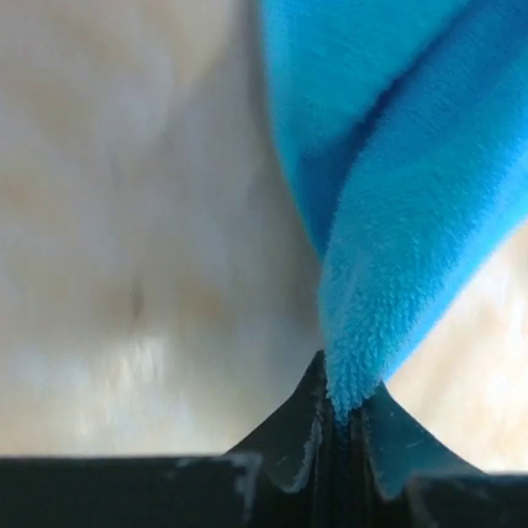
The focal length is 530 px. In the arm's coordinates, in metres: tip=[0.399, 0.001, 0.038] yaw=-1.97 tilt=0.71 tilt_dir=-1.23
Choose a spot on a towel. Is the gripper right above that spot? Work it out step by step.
Towel: pixel (427, 89)
Where the gripper would land: (299, 329)
Offset right in the image: about 0.029 m
Offset up in the image: about 0.072 m
Image right, in the arm's axes = (cos(yaw), sin(yaw)) = (cos(-1.97), sin(-1.97)) = (-0.389, -0.921)
Image up, in the arm's axes = (-sin(yaw), cos(yaw)) = (0.921, -0.389)
Move = offset right * image right + offset up * image up = 0.029 * (-0.389, -0.921) + 0.072 * (0.921, -0.389) = (0.055, -0.055) m
Target = tip + move = (0.399, 0.001) + (0.055, -0.055) = (0.454, -0.054) m
Distance to move = sqrt(0.055^2 + (-0.055)^2) = 0.078 m
Lined up (within 0.02 m)? 0.078 >= 0.02, so no
